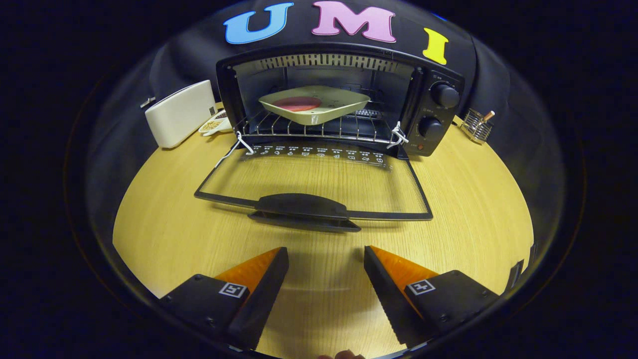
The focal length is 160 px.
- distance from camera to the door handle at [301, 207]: 14.0 cm
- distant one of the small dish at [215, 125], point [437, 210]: the small dish at [215, 125]
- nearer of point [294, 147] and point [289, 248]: point [289, 248]
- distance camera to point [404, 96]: 16.3 cm
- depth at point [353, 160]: 24.6 cm
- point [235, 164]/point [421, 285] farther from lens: point [235, 164]
